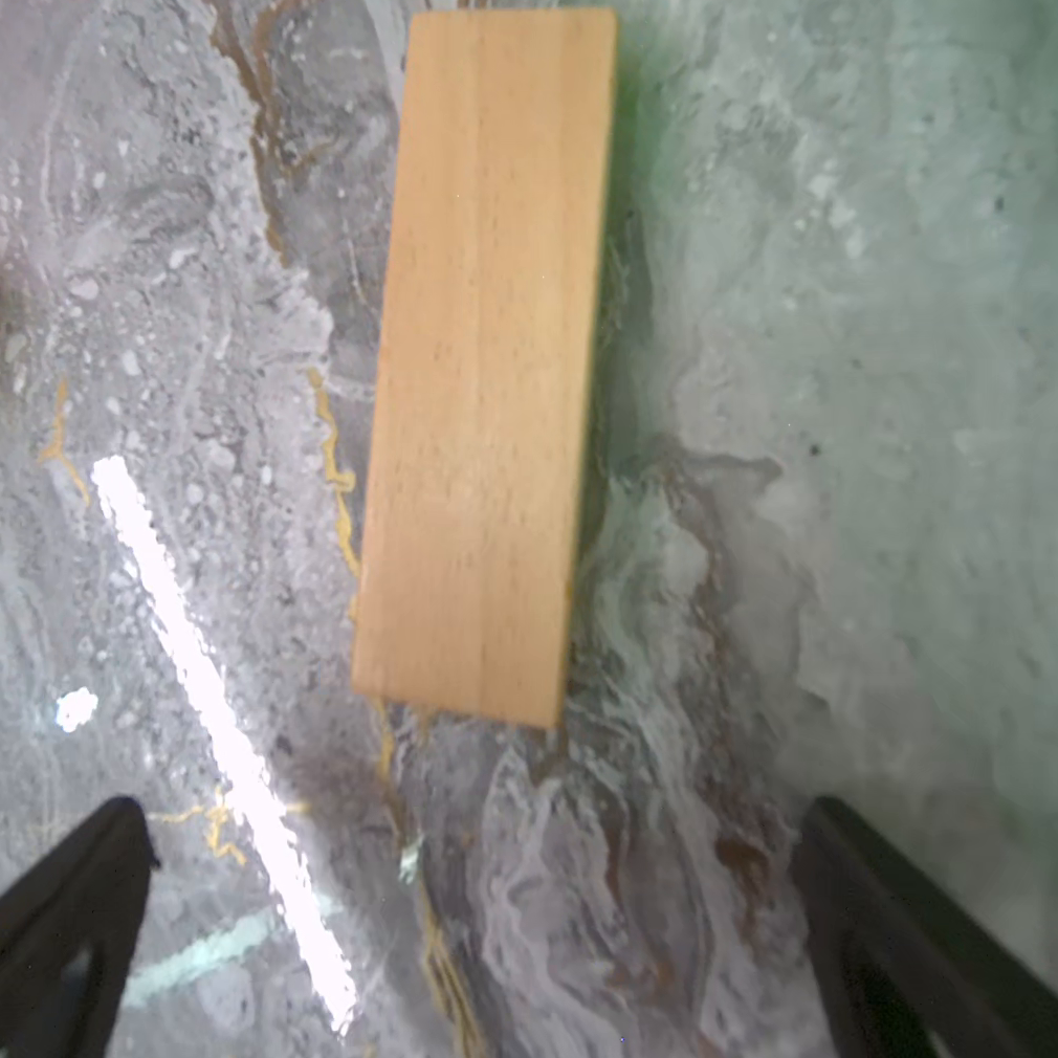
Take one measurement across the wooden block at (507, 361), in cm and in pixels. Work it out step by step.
Actual size ≈ 2.9 cm
Opposite edges: (380, 351), (590, 369)
Size in pixels = sqrt((590 - 380)^2 + (369 - 351)^2) = 211 px
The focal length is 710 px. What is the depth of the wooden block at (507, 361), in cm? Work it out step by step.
Depth = focal length * actual size / size in pixels = 710 * 2.9 / 211 = 9.8 cm
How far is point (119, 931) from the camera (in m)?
0.090
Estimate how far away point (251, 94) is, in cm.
11.9
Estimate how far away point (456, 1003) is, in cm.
10.7
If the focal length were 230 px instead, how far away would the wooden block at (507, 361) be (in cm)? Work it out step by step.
Depth = focal length * actual size / size in pixels = 230 * 2.9 / 211 = 3.2 cm
